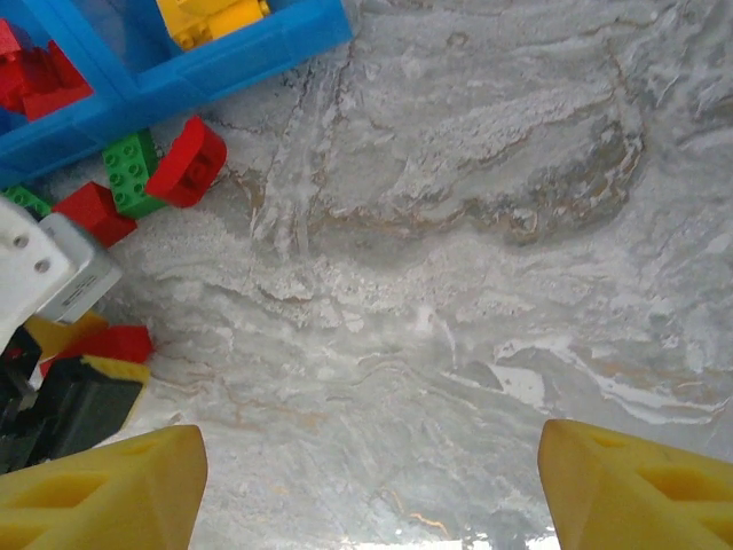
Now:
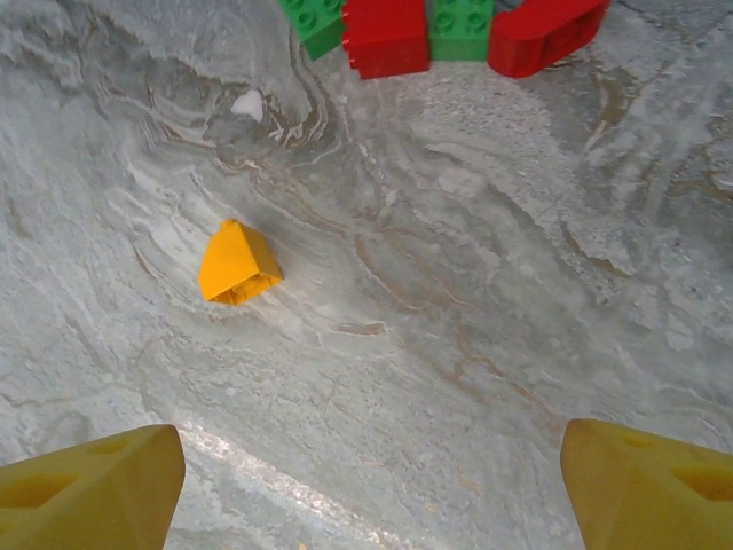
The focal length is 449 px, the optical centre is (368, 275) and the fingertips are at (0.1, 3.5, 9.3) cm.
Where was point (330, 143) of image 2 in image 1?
[97, 307]
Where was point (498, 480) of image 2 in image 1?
[294, 476]
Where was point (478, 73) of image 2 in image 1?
[168, 214]
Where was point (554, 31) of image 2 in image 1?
[184, 174]
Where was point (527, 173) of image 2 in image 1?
[224, 264]
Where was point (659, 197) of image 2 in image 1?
[305, 240]
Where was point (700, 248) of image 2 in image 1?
[341, 260]
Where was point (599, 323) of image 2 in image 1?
[306, 339]
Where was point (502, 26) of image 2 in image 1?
[151, 189]
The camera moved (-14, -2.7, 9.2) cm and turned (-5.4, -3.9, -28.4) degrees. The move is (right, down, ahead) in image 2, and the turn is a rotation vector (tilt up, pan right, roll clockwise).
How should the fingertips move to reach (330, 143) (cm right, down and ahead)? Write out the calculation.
In image 1: (97, 307)
Lens distortion: small
Corrected for the turn = (97, 307) rotated by (5.4, 3.9, 28.4) degrees = (160, 144)
Shift in x = 160 - 330 = -170 px
Pixels from centre = 160 - 368 = -208 px
Depth = (focal length * move right - pixels from centre * move ahead) / shift = (449 * (-14) - (-208) * 9.2) / (-170) = (-6286 - (-1913.6)) / (-170) = -4372.4 / (-170) = 25.7 cm
Right of the camera = (x - centre x) * depth / focal length = (330 - 368) * 25.7 / 449 = -2.2 cm
Down from the camera = (y - centre y) * depth / focal length = (143 - 275) * 25.7 / 449 = -7.6 cm
From the fingertips = (right, down, depth) - fingertips = (-2.2, -7.6, 25.7) - (0.1, 3.5, 9.3) = (-2.3, -11.1, 16.4) cm
Would closing now pinch that exact spot? no
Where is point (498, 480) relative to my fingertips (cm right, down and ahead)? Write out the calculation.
In image 1: (294, 476)
Lens distortion: small
Corrected for the turn = (294, 476) rotated by (5.4, 3.9, 28.4) degrees = (253, 378)
Shift in x = 253 - 498 = -245 px
Pixels from centre = 253 - 368 = -115 px
Depth = (focal length * move right - pixels from centre * move ahead) / shift = (449 * (-14) - (-115) * 9.2) / (-245) = (-6286 - (-1058)) / (-245) = -5228 / (-245) = 21.3 cm
Right of the camera ≈ 6.3 cm
Down from the camera ≈ 9.8 cm
From the fingertips = (right, down, depth) - fingertips = (6.3, 9.8, 21.3) - (0.1, 3.5, 9.3) = (6.2, 6.3, 12.0) cm
Would closing now pinch that exact spot? no
